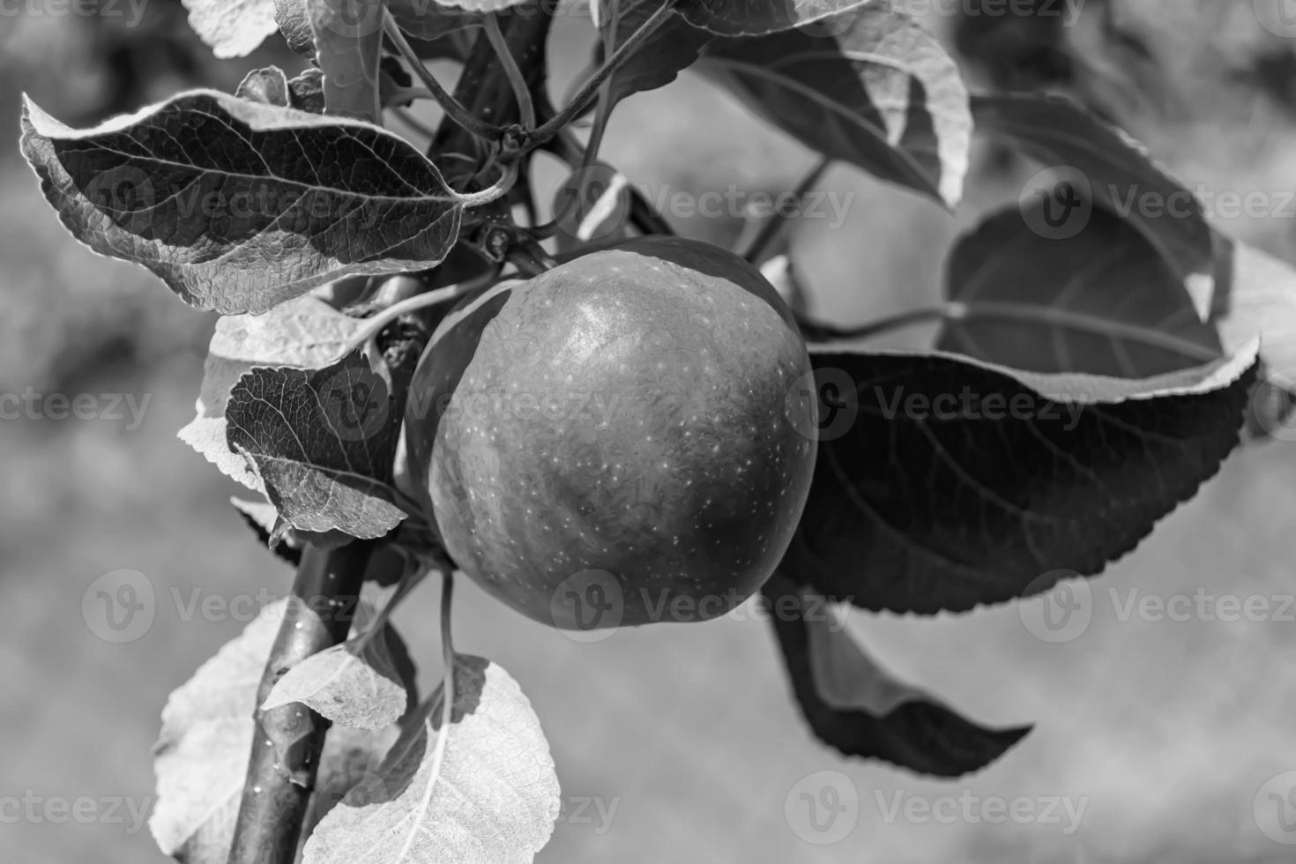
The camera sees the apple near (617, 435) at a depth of 12 inches.
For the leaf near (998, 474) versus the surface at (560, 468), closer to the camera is the surface at (560, 468).
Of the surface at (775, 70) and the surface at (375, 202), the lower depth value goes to the surface at (375, 202).
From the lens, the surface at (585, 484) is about 12 inches away.
